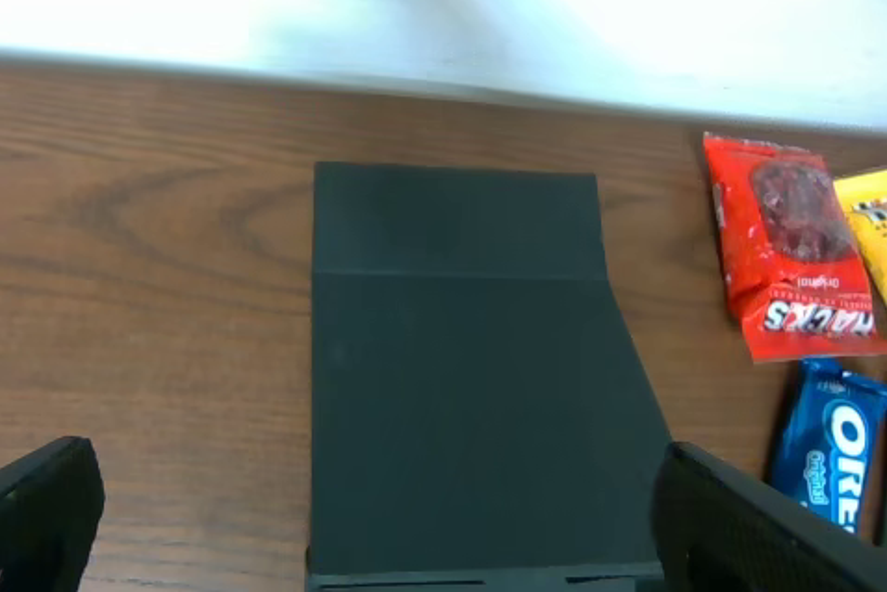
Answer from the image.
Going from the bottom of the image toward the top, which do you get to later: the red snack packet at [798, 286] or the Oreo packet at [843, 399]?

the red snack packet

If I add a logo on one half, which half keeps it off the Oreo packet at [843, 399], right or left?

left

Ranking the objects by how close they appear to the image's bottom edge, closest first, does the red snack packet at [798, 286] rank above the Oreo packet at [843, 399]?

no

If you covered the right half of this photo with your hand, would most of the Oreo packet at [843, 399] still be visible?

no

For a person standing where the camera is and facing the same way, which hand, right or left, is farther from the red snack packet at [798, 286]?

left

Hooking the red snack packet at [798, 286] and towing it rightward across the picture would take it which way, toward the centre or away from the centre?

away from the centre

